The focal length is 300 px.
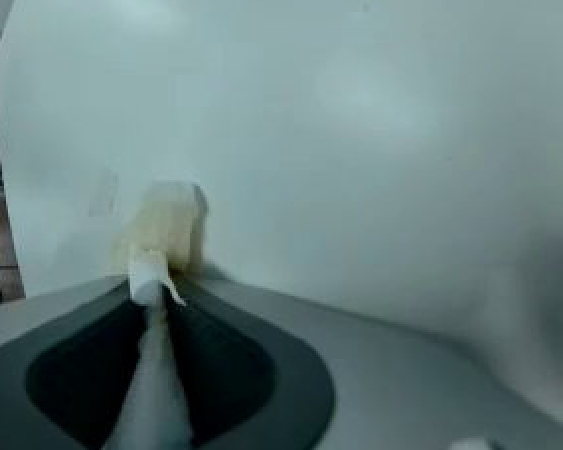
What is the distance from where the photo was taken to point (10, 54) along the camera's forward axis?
0.832ft

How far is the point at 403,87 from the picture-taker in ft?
0.255

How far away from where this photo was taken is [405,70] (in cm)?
7.6

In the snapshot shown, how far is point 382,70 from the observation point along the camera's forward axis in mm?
79

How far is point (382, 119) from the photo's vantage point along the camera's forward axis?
0.082 m

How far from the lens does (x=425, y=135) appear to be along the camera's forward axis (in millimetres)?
78

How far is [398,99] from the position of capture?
79mm

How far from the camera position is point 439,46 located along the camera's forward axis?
0.071 meters

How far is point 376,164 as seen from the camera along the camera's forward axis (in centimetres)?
8.5
